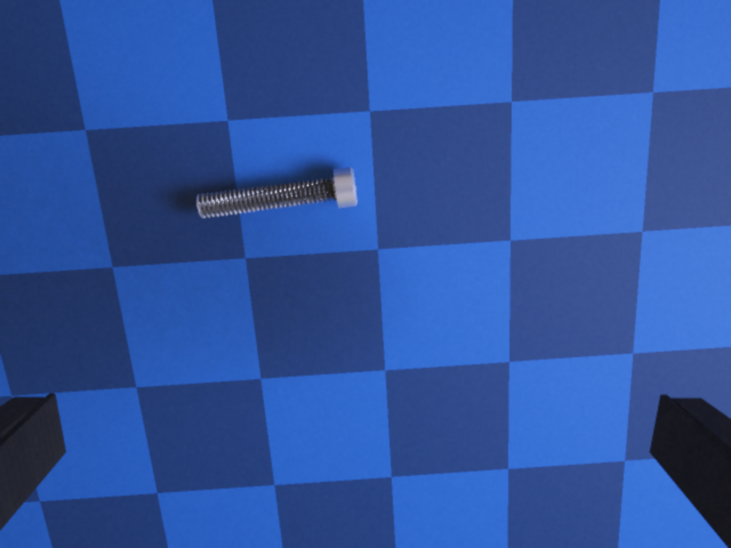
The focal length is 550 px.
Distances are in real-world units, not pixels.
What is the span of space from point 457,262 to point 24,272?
4.34 inches

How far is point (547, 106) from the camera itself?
0.429ft

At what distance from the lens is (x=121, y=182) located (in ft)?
0.44

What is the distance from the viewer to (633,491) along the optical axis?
0.529ft

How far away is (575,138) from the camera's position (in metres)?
0.13

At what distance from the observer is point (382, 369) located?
149mm

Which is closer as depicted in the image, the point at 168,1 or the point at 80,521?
the point at 168,1

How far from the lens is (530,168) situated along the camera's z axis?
13.5 centimetres

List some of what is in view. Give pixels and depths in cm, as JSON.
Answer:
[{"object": "bolt", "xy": [281, 195], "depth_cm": 12.8}]

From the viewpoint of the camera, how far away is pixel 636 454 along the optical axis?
15.8 centimetres

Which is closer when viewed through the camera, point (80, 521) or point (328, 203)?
point (328, 203)

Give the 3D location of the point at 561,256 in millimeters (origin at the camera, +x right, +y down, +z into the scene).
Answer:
(50, -5, 141)

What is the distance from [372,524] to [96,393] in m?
0.09

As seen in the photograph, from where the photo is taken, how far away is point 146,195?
0.13m

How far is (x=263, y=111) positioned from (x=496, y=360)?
0.09m

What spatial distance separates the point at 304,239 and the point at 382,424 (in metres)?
0.06

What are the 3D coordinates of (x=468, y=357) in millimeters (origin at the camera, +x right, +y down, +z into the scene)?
(28, 23, 148)
